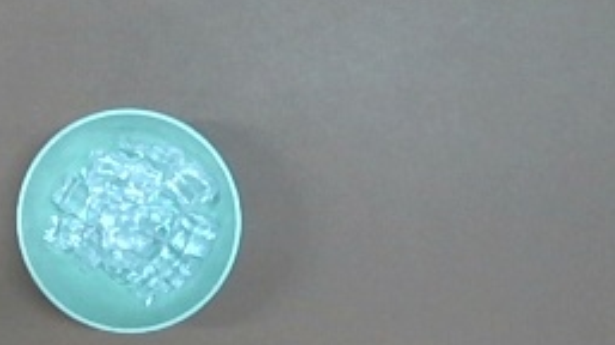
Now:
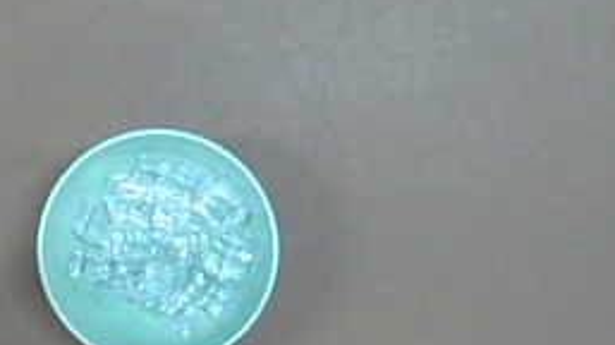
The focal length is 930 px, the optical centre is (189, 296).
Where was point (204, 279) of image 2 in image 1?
[170, 253]
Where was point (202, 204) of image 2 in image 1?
[173, 182]
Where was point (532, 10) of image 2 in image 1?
[494, 19]
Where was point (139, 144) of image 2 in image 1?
[118, 123]
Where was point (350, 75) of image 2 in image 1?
[320, 70]
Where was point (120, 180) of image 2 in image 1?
[98, 156]
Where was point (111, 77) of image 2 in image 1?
[95, 59]
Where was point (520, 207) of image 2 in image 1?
[473, 203]
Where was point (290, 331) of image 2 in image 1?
[251, 308]
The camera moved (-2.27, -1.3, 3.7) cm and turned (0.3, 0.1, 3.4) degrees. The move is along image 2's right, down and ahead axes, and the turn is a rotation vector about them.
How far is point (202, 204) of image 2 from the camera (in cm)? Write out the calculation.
Match in image 1: (173, 182)
Lens distortion: small
Without the rotation = (173, 182) rotated by (-0.3, -0.1, -3.4) degrees = (165, 188)
Disparity in x = 165 - 202 = -37 px
Pixels from centre = 165 - 189 = -24 px
Depth = (focal length × move right - pixels from centre × move ahead) / disparity = (930 × (-2.27) - (-24) × 3.7) / (-37) = (-2111.1 - (-88.8)) / (-37) = -2022.3 / (-37) = 54.7 cm
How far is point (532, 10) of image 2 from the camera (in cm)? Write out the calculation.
Match in image 1: (494, 19)
Lens distortion: small
Without the rotation = (494, 19) rotated by (-0.3, -0.1, -3.4) degrees = (475, 7)
Disparity in x = 475 - 532 = -57 px
Pixels from centre = 475 - 189 = 286 px
Depth = (focal length × move right - pixels from centre × move ahead) / disparity = (930 × (-2.27) - 286 × 3.7) / (-57) = (-2111.1 - 1058.2) / (-57) = -3169.3 / (-57) = 55.6 cm
